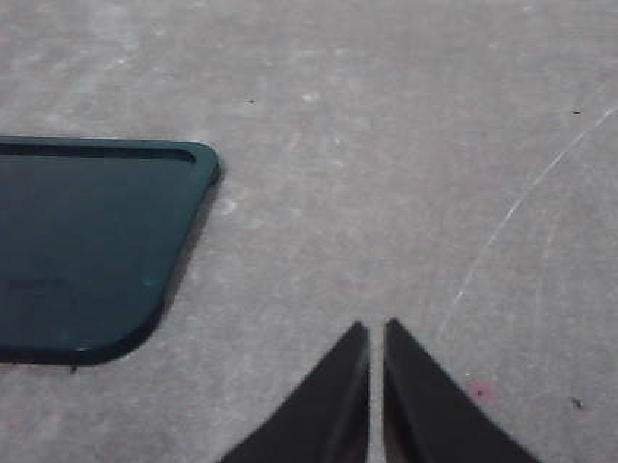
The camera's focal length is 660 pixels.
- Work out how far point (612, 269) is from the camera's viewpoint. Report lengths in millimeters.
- Approximately 309 mm.
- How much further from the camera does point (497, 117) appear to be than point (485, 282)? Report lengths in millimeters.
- 127 mm.
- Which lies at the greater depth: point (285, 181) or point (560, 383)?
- Point (285, 181) is further.
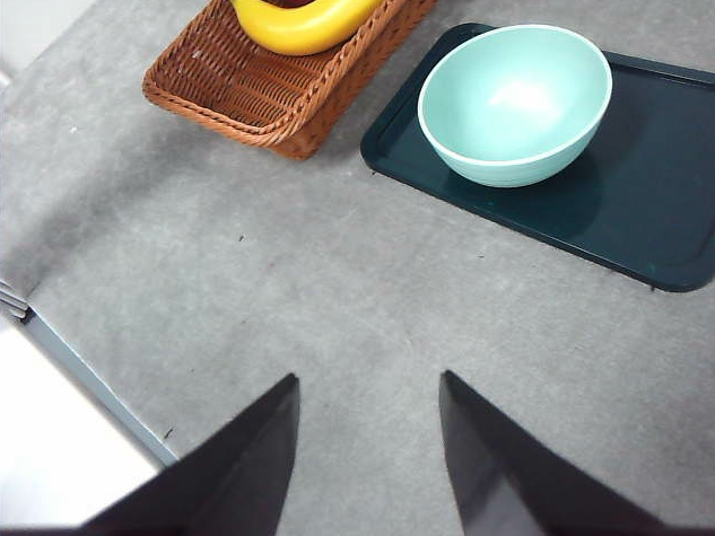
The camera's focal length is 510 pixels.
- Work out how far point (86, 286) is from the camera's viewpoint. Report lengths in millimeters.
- Approximately 456 mm.
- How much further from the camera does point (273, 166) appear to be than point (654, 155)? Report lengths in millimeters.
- 114 mm.
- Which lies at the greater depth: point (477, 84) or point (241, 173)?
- Point (241, 173) is further.
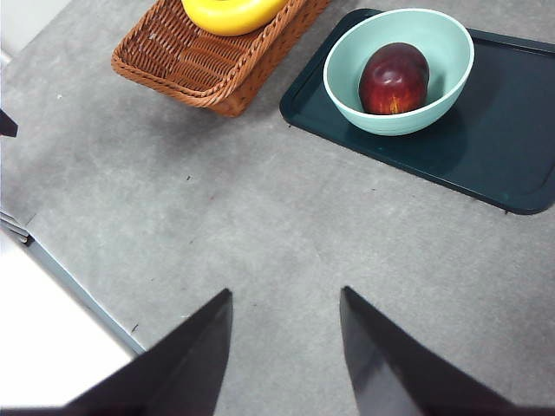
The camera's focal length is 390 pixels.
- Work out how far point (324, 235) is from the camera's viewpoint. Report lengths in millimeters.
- Approximately 341 mm.
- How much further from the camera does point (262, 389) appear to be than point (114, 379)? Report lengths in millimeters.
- 226 mm.
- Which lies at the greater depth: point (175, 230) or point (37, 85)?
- Point (37, 85) is further.
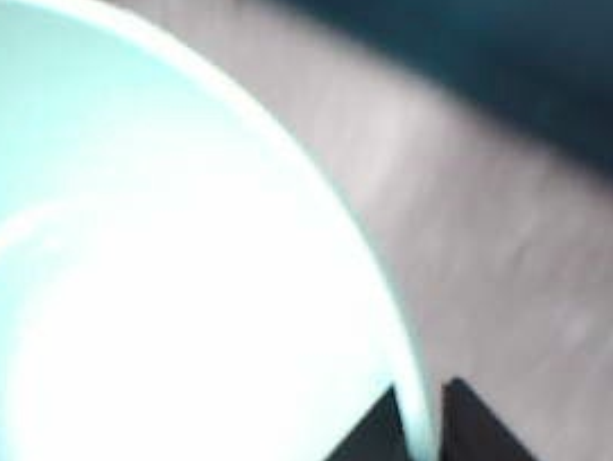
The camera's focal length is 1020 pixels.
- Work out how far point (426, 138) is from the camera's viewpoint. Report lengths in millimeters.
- Approximately 289 mm.
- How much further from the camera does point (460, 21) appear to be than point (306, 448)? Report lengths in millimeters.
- 132 mm.
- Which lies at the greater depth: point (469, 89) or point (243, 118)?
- Point (469, 89) is further.
